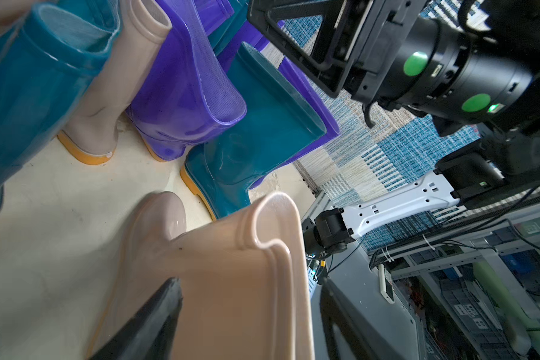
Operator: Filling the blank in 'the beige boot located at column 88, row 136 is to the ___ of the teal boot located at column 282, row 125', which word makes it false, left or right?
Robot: Right.
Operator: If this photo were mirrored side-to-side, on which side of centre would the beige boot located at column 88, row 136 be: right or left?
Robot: Right.
